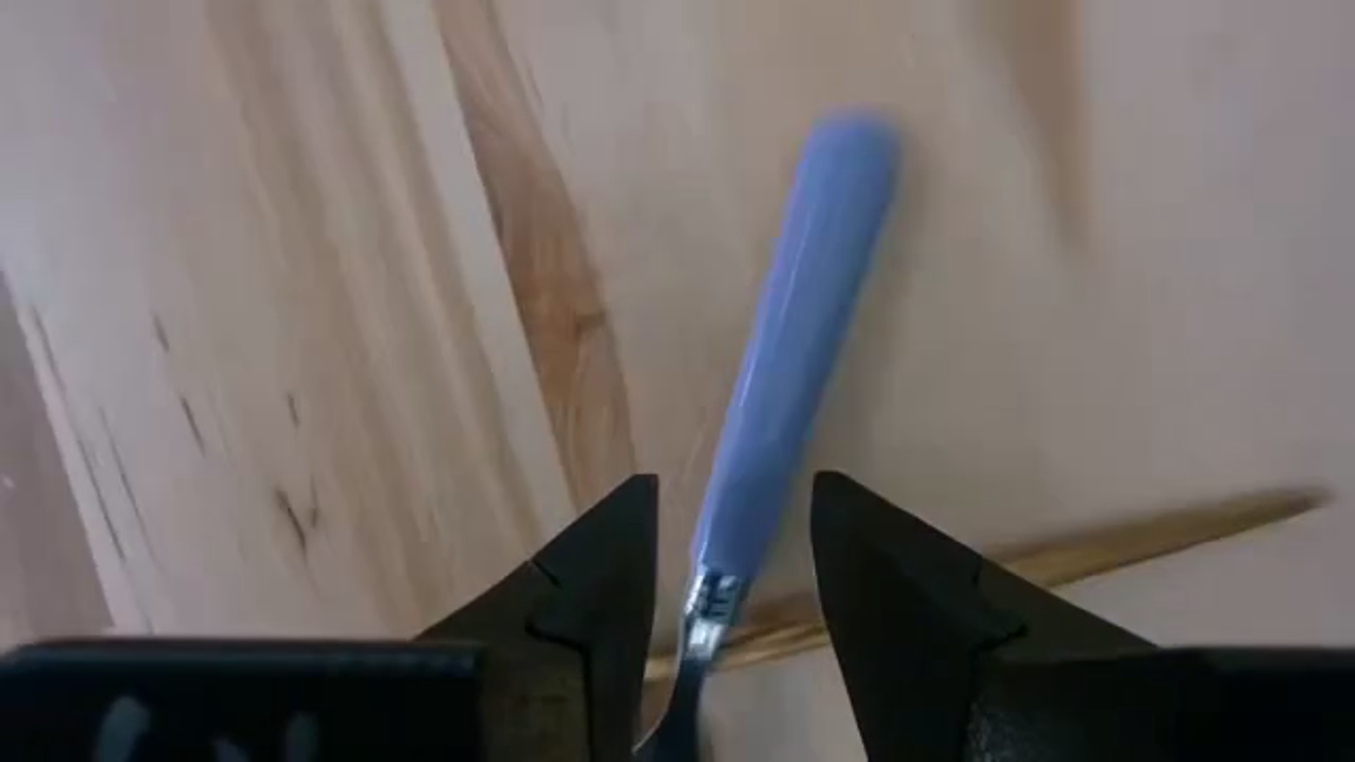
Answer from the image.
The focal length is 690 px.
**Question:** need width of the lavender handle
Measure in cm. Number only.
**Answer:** 1.5

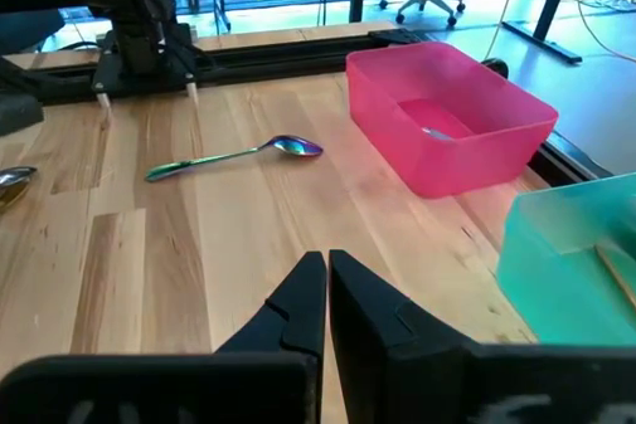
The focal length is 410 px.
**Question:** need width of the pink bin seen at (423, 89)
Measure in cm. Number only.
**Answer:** 19.6

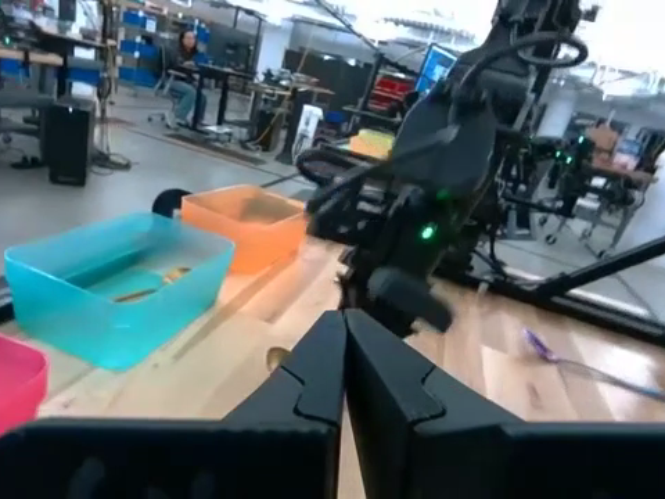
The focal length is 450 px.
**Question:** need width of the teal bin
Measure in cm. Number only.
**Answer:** 18.4

